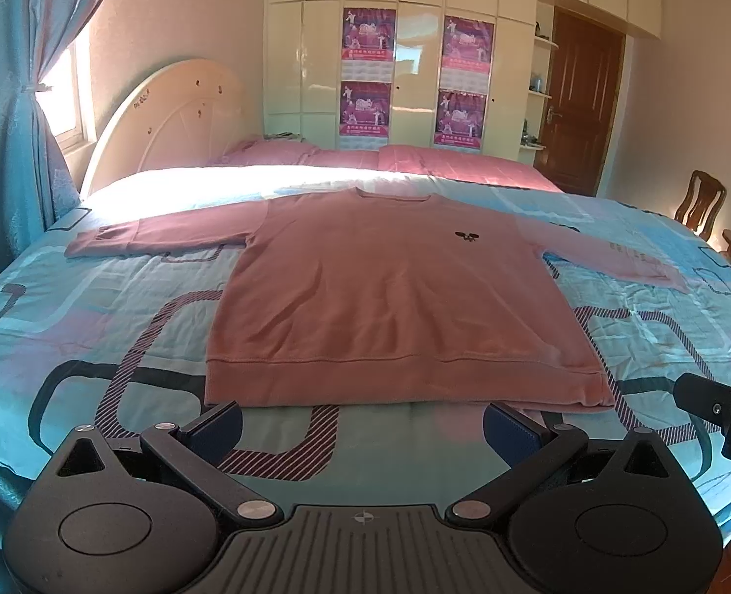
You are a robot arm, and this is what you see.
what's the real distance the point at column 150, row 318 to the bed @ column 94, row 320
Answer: About 10.2 cm
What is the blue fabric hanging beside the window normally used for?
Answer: Blocking light and giving privacy
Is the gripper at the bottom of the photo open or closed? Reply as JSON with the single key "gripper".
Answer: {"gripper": "open"}
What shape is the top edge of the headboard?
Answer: Curved, like an arch
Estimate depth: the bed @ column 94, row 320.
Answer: About 44.1 cm
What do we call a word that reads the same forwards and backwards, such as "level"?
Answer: It is called a palindrome.
